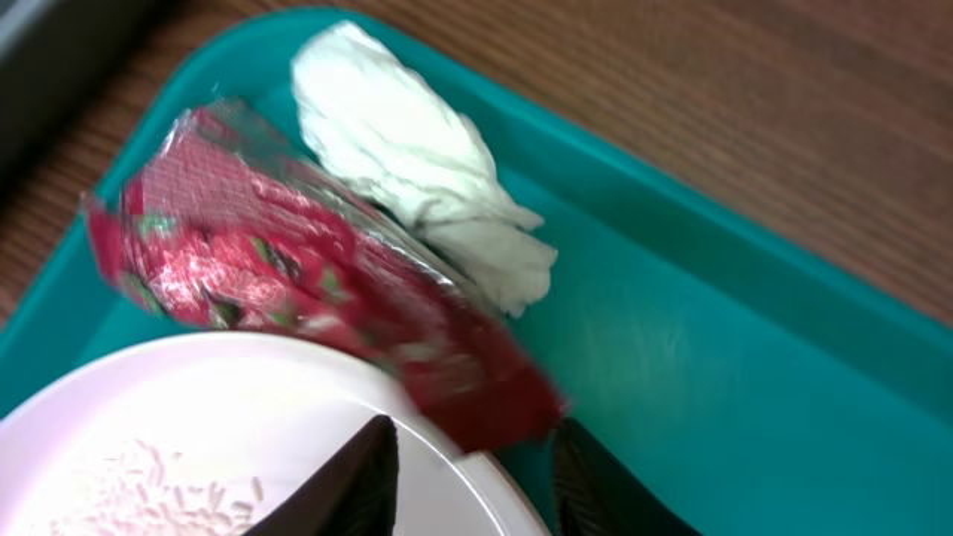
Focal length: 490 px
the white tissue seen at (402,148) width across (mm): 30
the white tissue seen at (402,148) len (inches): 3
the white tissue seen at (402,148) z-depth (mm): 122
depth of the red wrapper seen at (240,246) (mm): 127
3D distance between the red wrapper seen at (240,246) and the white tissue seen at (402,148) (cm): 5
